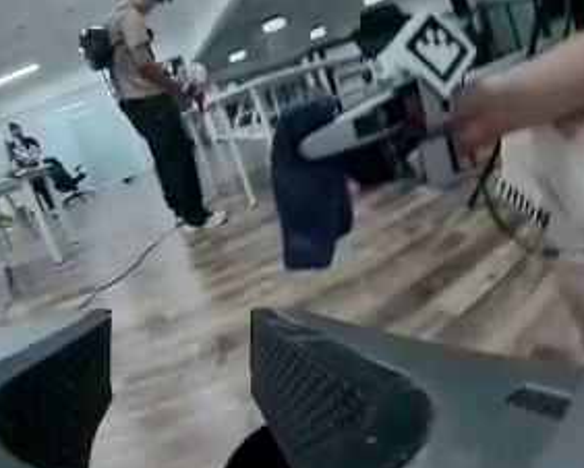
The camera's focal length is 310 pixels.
Let me know the depth of the point at <96, 193>.
[A] 3.77 metres [B] 2.16 metres
-> [A] 3.77 metres
Looking at this photo, what's the depth of the point at <13, 40>?
[A] 1.34 metres [B] 2.67 metres [C] 10.63 metres [D] 5.33 metres
-> [B] 2.67 metres
Figure out whether the point at <123, 208> or the point at <411, 189> is nearer the camera.
[A] the point at <411, 189> [B] the point at <123, 208>
-> [A] the point at <411, 189>
What distance separates the point at <411, 189> from the point at <13, 40>?
[A] 3.60 metres [B] 2.48 metres [C] 1.70 metres [D] 5.24 metres
-> [D] 5.24 metres
What depth would a depth sensor at the camera report for the point at <179, 3>?
[A] 2.10 metres [B] 3.80 metres [C] 12.47 metres [D] 6.88 metres
-> [B] 3.80 metres
What's the as-the-crow-flies distance from the point at <230, 361> to the point at <179, 3>?
[A] 5.09 metres [B] 2.38 metres
-> [A] 5.09 metres
